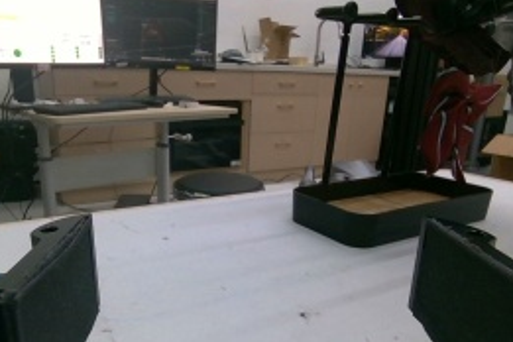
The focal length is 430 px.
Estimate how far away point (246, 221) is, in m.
0.472
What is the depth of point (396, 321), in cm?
27.2
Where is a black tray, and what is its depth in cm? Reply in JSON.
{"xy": [456, 203], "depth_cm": 44.0}
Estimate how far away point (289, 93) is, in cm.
232.6
